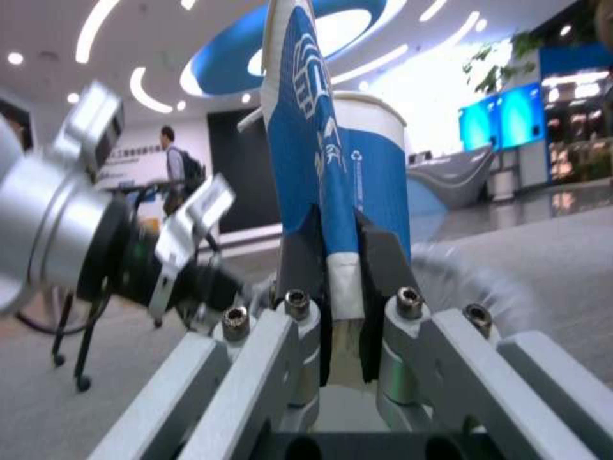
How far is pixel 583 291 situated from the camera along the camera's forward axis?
129.3cm

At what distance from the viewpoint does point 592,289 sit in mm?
1290

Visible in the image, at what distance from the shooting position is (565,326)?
1049 mm

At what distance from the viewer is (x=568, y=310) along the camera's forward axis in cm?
115.6

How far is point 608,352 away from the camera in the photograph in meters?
0.87

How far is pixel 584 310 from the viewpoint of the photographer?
1.13 m

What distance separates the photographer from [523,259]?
6.276ft
